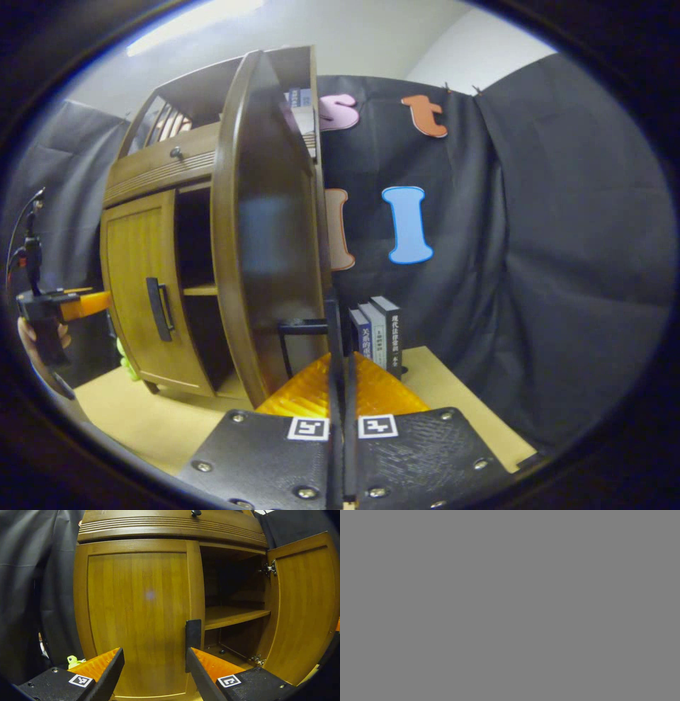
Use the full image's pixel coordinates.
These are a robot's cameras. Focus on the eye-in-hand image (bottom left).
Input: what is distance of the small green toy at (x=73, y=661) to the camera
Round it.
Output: 28 centimetres.
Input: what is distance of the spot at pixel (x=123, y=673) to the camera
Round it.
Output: 22 centimetres.
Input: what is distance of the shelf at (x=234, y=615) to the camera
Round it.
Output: 34 centimetres.
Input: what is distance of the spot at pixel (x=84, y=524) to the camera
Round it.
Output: 18 centimetres.
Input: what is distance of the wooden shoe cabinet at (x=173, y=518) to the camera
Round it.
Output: 21 centimetres.
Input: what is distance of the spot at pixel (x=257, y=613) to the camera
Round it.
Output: 33 centimetres.
